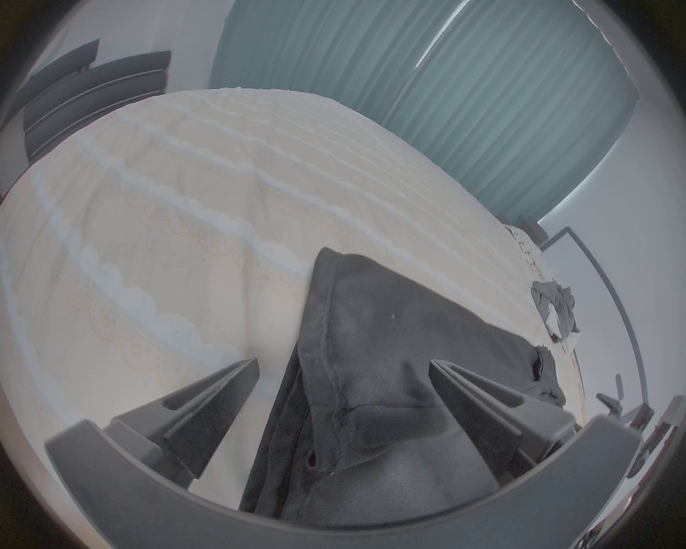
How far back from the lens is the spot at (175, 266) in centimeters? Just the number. 8.7
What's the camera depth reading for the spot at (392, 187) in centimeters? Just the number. 30.0
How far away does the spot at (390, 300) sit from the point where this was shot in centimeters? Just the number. 13.0
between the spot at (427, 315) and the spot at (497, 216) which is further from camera spot at (497, 216)
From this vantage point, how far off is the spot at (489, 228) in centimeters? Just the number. 61.7
